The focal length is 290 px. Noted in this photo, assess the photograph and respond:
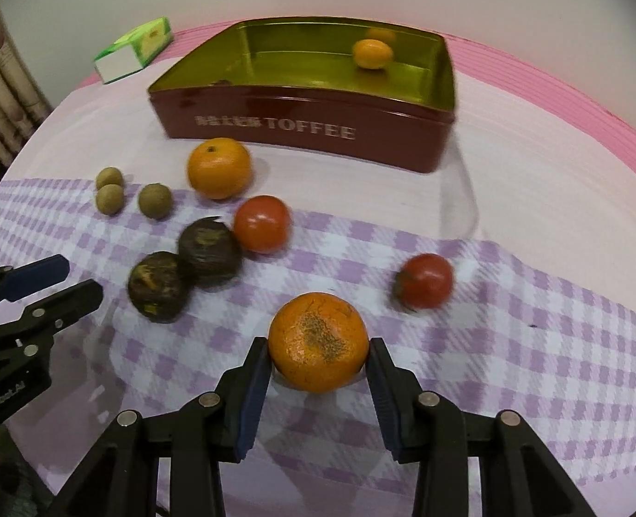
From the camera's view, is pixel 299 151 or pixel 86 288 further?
pixel 299 151

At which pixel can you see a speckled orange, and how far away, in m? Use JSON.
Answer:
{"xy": [318, 342], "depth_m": 0.102}

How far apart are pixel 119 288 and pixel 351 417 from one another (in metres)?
0.158

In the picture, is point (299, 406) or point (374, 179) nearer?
point (299, 406)

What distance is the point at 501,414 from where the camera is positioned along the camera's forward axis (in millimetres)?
62

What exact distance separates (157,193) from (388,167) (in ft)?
0.498

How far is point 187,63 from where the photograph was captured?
204 mm

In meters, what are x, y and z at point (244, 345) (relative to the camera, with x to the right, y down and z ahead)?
(-0.037, 0.043, 0.134)

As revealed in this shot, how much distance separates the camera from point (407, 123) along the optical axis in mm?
148

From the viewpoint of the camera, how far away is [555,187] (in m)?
0.174

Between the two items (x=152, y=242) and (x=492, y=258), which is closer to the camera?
(x=492, y=258)

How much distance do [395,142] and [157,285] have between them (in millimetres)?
159

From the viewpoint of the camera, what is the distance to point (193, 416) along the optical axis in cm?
6.6

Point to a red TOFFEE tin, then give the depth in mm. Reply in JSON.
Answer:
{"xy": [300, 129], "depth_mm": 176}

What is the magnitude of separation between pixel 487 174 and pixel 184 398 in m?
0.242

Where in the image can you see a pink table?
(572, 111)

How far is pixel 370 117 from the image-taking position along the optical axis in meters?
0.153

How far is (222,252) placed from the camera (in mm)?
136

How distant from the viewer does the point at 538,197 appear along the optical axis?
0.553ft

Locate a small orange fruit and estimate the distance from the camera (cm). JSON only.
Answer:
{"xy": [372, 54], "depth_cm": 22.2}

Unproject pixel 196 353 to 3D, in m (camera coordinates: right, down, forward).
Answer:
(-0.063, 0.049, 0.132)
